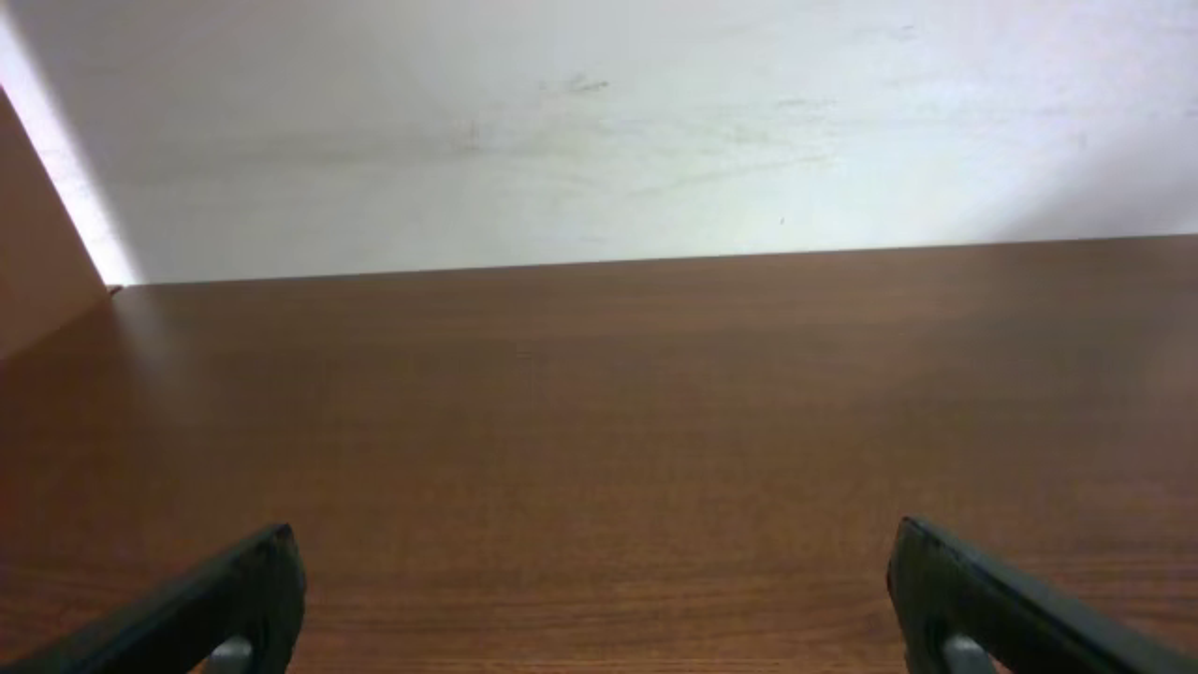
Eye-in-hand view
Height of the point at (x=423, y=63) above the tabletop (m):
0.199
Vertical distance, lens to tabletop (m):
0.249
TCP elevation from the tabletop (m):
0.172
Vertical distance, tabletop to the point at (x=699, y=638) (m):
0.000
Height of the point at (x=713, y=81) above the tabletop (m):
0.167
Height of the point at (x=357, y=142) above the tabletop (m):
0.134
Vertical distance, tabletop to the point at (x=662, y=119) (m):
0.138
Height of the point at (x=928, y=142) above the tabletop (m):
0.104
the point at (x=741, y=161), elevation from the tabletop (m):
0.095
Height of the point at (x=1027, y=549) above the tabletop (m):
0.000
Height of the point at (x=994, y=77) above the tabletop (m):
0.158
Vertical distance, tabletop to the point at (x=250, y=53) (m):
0.218
